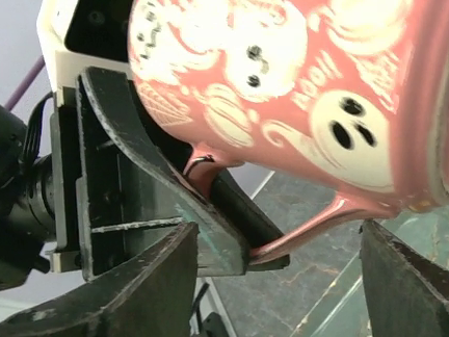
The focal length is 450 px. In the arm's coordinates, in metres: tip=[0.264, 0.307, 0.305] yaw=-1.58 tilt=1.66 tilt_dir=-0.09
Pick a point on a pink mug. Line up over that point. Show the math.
Pink mug: at (323, 43)
Where the gripper would land: below the image
Error right in the image ≈ 0.049 m
Error up in the image ≈ 0.012 m
Image right, in the arm's axes = (cos(yaw), sin(yaw)) = (cos(-1.58), sin(-1.58)) = (-0.009, -1.000)
Image up, in the arm's axes = (-sin(yaw), cos(yaw)) = (1.000, -0.009)
Move = error right * image right + error up * image up = 0.049 * (-0.009, -1.000) + 0.012 * (1.000, -0.009) = (0.012, -0.049) m
Target = tip + move = (0.264, 0.307) + (0.012, -0.049) = (0.276, 0.258) m
Distance to move = sqrt(0.012^2 + (-0.049)^2) = 0.050 m
Lined up before the move (within 0.02 m)? 0.050 >= 0.02, so no
